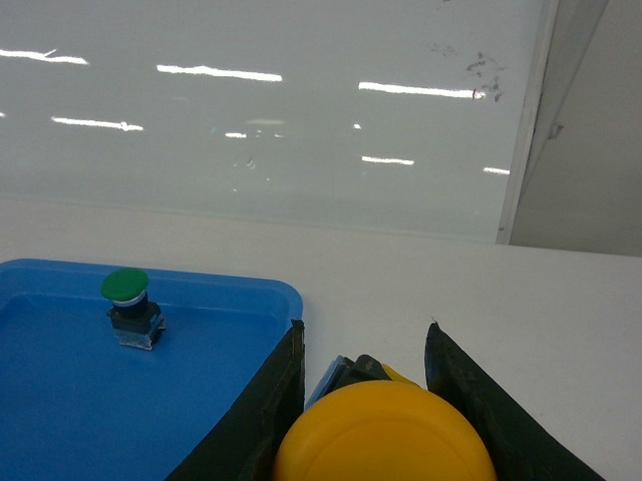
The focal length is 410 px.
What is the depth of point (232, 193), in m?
0.566
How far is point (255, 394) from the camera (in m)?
0.073
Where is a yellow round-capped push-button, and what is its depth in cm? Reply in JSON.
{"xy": [373, 430], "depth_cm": 6.5}
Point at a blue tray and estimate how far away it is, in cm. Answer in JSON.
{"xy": [94, 408], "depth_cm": 33.2}
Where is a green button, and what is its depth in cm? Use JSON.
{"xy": [123, 285], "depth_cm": 33.9}
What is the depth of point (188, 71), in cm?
51.2
